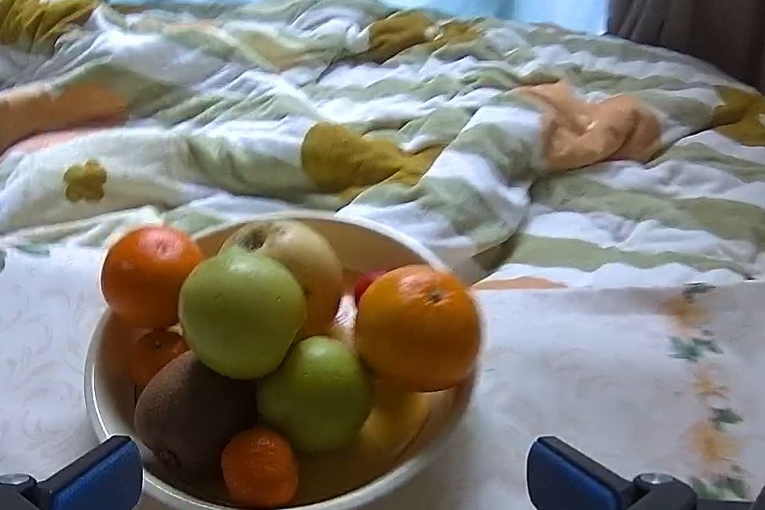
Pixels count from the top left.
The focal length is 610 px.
To pick up the small mandarin, how wide is it across? I need it in centimetres.
3.3 cm
Find the distance between the cream bowl and the camera. I need it in centimetres.
24.6 cm
How much distance separates the camera from the kiwi? I need it in centimetres.
25.8 cm
Estimate the distance between the camera and the small mandarin. I need it in centimetres.
24.3 cm
